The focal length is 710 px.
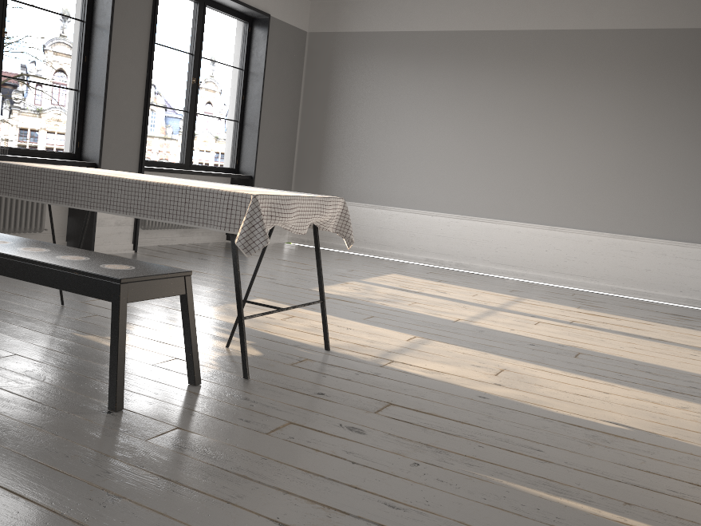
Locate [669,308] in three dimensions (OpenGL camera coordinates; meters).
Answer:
(2.89, -0.41, -6.54)

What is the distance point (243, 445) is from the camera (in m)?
2.31

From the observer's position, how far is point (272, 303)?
4736mm

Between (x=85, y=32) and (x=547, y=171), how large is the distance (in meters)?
4.68

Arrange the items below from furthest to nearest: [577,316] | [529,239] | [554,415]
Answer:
[529,239], [577,316], [554,415]

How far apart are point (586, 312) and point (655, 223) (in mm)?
1754

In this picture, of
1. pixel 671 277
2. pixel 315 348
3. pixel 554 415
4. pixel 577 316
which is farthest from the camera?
pixel 671 277

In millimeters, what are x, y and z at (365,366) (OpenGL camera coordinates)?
(71, -493, -3419)

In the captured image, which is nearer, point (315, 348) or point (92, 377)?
point (92, 377)

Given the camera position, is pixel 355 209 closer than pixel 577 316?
No

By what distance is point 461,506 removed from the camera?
206cm

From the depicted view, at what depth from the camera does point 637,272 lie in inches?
277

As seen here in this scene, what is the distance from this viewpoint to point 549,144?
7342 millimetres

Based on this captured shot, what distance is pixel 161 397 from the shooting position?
105 inches

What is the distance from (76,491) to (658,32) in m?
6.78

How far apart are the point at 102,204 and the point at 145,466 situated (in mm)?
1587

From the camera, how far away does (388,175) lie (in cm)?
819

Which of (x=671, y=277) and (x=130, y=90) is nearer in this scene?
(x=130, y=90)

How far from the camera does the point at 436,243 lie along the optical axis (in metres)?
7.97

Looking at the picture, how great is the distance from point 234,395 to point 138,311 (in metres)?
1.50

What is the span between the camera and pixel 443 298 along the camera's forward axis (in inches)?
226

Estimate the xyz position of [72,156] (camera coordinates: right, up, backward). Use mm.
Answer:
(-2385, 909, -5944)

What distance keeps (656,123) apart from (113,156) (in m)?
5.13
